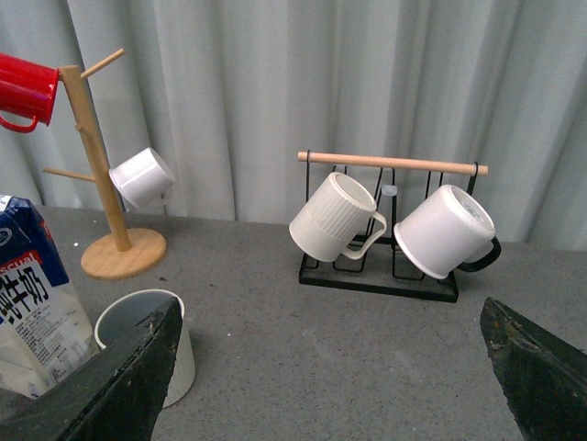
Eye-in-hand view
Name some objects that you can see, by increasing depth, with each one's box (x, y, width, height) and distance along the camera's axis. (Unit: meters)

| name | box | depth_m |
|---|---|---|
| milk carton | [0, 195, 97, 203] | 0.321 |
| white mug | [94, 288, 101, 120] | 0.377 |
| red mug | [0, 52, 59, 81] | 0.413 |
| white mug | [393, 185, 108, 94] | 0.425 |
| white mug | [289, 172, 98, 90] | 0.465 |
| white mug | [109, 148, 67, 61] | 0.522 |
| black dish rack | [298, 151, 183, 152] | 0.564 |
| wooden mug tree | [44, 49, 123, 230] | 0.592 |

